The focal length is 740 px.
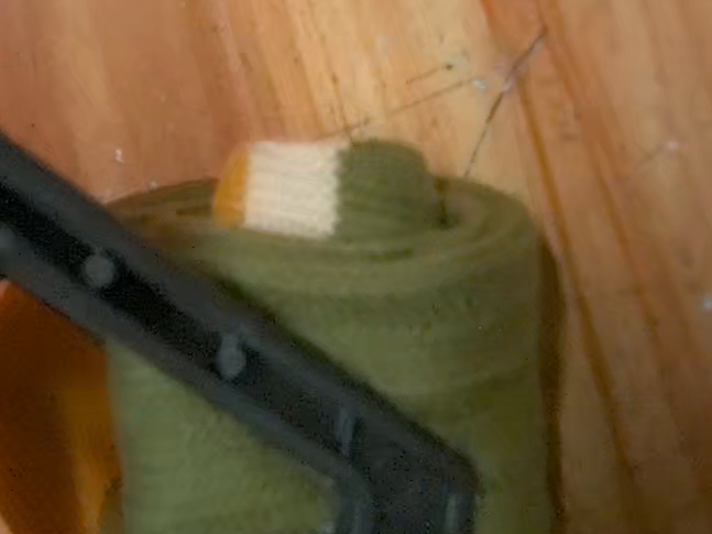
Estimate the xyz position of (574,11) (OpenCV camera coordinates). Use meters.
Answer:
(0.027, -0.029, 0.093)

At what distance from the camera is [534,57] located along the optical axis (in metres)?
0.097

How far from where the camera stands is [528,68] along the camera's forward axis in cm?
9.8

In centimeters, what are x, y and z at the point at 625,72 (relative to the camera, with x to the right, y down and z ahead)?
(3.2, -2.1, 8.9)

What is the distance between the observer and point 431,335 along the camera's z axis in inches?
3.20

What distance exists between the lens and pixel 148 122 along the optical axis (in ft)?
0.513

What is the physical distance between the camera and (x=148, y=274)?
7.0 centimetres

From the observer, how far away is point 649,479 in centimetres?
9.0

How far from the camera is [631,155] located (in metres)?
0.089

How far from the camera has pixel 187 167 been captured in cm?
14.8

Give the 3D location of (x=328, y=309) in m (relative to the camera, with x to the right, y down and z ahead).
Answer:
(-0.003, 0.004, 0.078)

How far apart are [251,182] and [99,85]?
0.322 feet

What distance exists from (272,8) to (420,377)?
7.4 centimetres

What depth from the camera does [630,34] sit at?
89mm
